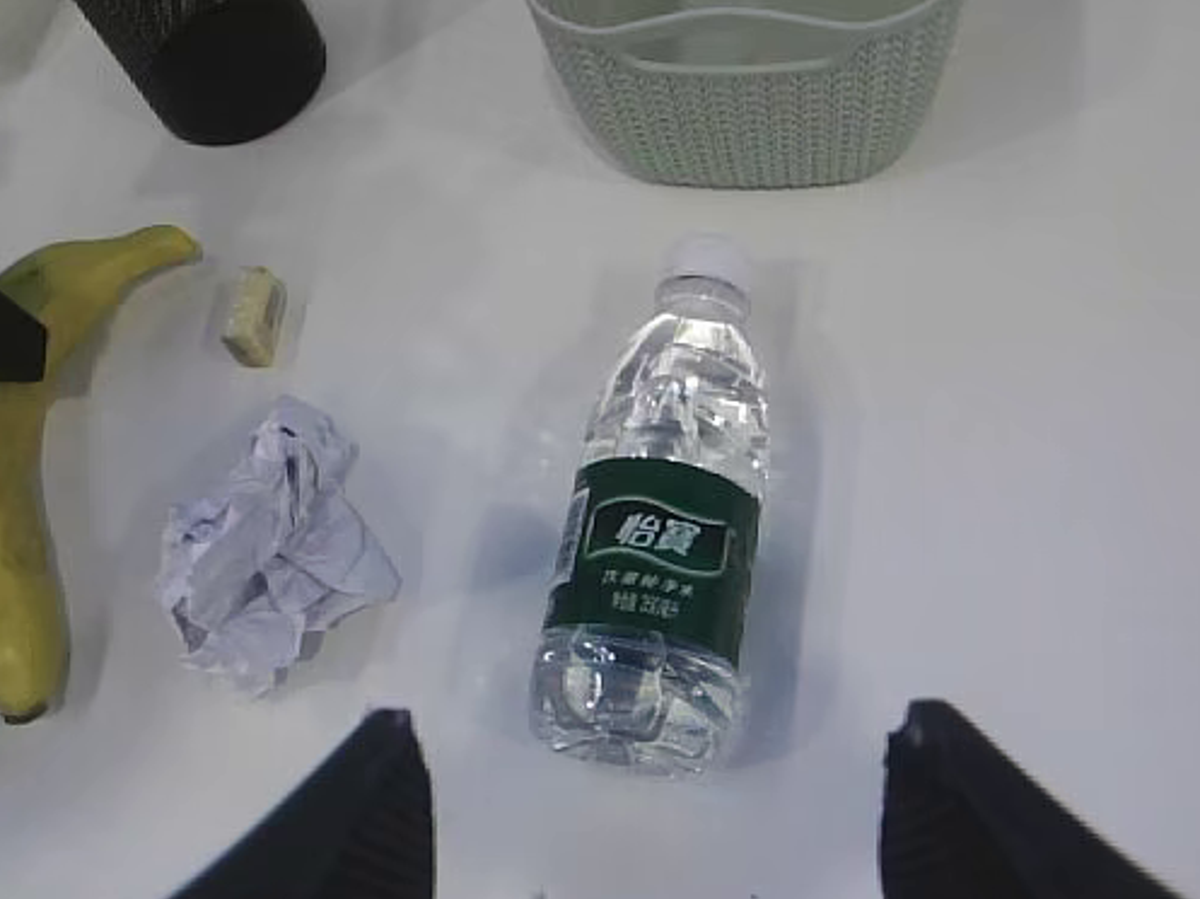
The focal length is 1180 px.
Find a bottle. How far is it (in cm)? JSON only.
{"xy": [636, 682], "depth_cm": 33.0}
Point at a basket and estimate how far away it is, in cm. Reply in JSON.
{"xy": [715, 71], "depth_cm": 38.8}
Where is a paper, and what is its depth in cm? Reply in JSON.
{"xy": [271, 559], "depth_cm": 37.6}
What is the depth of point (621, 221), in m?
0.465
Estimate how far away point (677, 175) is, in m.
0.454
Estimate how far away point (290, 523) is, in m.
0.380
